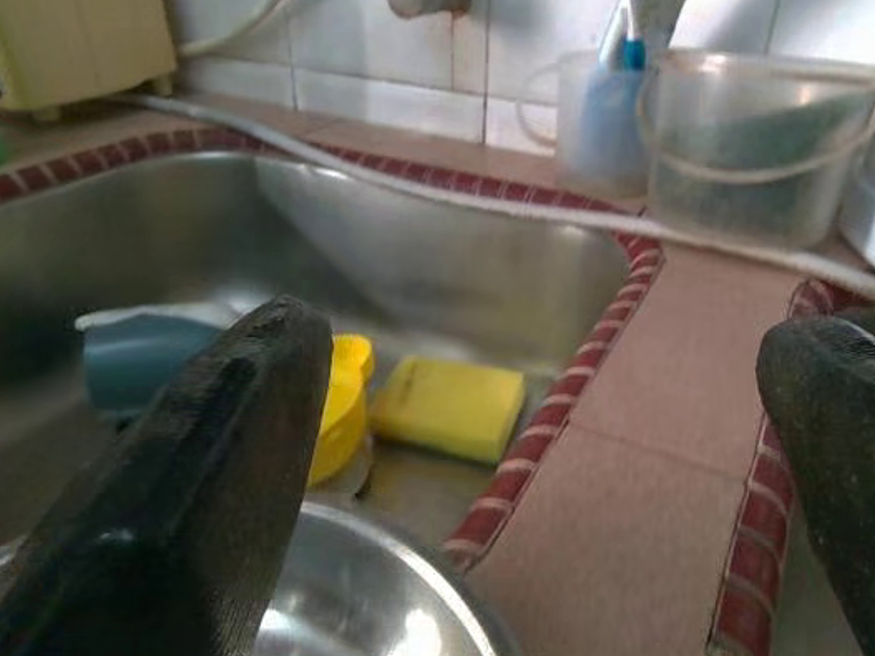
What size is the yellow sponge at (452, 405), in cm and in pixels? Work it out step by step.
True size: about 9.5 cm
Opposite edges: (381, 390), (516, 420)
Size in the image = sqrt((516 - 381)^2 + (420 - 390)^2) = 138 px
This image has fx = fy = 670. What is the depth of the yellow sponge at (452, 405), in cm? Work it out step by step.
Depth = focal length * true size / size in the image = 670 * 9.5 / 138 = 46.1 cm
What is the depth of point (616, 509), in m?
0.204
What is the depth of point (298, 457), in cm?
8.8
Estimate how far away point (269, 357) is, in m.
0.078
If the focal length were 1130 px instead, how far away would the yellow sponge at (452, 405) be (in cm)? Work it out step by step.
Depth = focal length * true size / size in the image = 1130 * 9.5 / 138 = 77.8 cm
